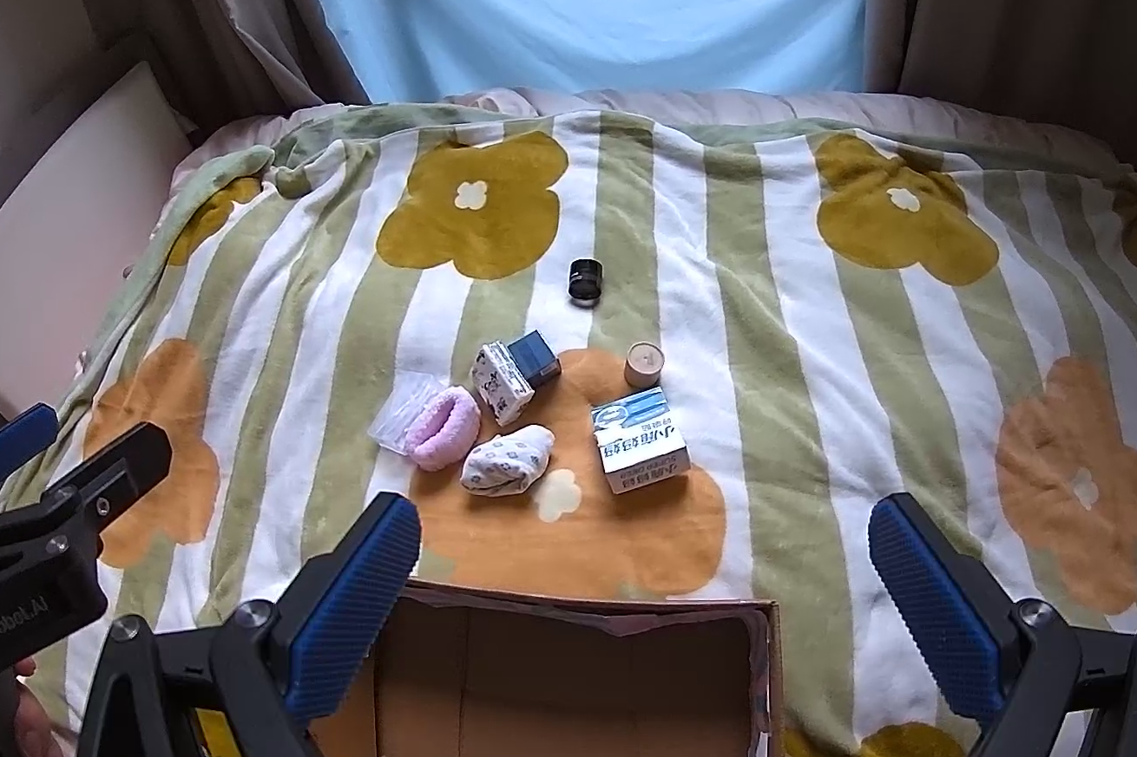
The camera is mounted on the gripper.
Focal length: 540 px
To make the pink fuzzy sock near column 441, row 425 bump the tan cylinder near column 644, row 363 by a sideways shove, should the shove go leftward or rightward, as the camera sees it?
rightward
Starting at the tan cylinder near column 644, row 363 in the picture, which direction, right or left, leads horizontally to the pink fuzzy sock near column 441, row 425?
left
